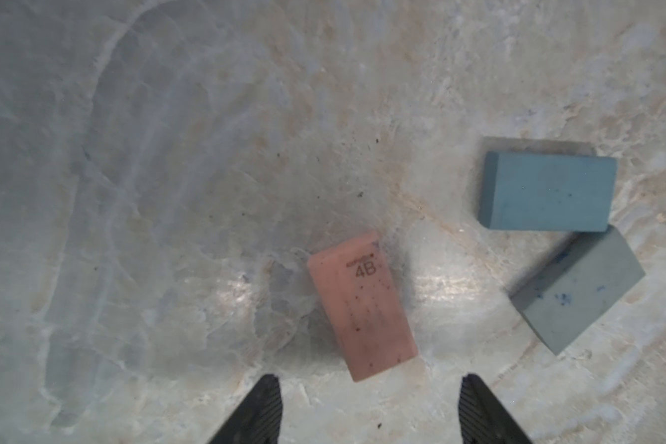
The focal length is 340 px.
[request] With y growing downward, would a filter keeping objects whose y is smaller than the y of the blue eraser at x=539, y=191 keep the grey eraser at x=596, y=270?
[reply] no
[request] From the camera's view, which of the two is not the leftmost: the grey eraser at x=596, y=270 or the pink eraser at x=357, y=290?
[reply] the grey eraser
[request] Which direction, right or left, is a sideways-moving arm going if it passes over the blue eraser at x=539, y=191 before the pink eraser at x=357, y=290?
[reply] left
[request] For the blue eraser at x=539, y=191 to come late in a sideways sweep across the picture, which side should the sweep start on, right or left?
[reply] left
